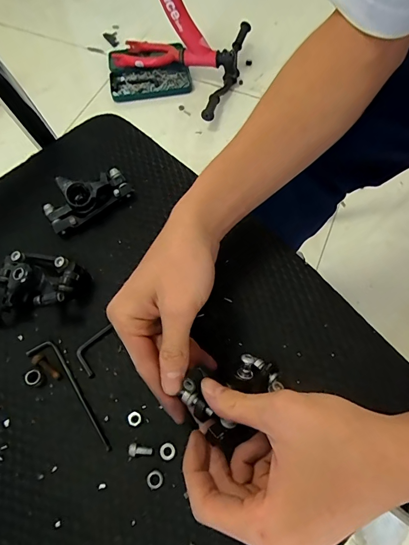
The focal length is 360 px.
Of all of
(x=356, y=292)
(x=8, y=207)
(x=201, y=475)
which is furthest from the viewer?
(x=356, y=292)

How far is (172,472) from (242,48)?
1.226m

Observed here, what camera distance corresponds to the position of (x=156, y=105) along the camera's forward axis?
1.107 metres

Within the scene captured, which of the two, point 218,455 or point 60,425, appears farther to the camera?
point 60,425

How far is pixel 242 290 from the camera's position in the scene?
13.18 inches

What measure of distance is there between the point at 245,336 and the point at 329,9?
149.6 cm

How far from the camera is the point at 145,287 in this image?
244 mm

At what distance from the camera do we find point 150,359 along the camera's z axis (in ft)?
0.824

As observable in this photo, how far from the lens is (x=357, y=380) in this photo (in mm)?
300

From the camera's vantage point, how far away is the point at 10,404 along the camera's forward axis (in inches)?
11.92

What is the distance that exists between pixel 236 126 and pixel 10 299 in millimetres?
928

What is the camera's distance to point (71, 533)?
261mm

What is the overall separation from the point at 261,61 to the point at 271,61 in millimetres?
40

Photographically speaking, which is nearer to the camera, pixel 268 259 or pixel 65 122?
pixel 268 259

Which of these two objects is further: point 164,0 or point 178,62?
point 178,62

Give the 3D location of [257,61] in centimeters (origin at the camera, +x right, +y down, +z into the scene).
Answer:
(17.2, -68.3, 117.2)

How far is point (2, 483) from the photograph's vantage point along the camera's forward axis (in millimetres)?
280

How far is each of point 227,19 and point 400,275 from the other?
3.056 ft

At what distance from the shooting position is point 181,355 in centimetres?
24.6

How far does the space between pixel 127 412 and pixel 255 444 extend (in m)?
0.111

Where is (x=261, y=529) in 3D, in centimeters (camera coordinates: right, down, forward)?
(2.8, 12.6, 17.8)

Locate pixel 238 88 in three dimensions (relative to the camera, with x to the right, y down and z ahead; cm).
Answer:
(10.4, -56.5, 111.3)

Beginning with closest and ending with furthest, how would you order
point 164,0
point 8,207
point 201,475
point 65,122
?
point 201,475, point 8,207, point 164,0, point 65,122
